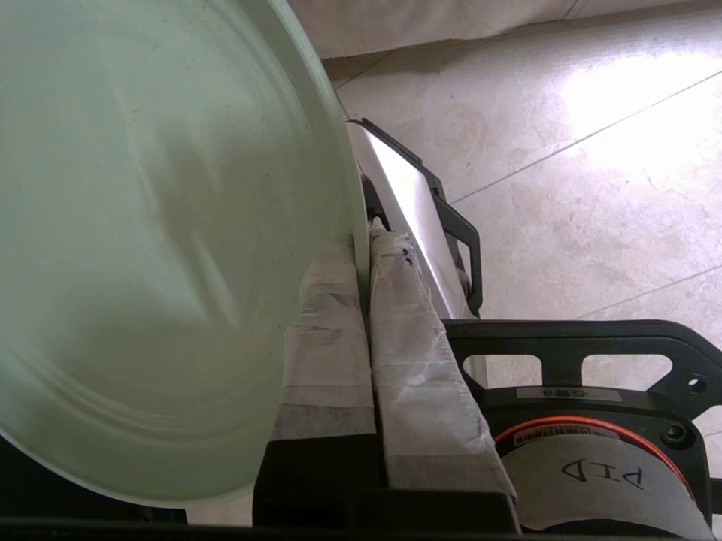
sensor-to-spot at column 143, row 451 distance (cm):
19
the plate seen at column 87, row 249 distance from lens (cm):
19
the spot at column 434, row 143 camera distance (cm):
101
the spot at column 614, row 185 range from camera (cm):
95
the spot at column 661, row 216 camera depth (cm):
95
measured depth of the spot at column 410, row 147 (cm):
102
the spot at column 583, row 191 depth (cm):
97
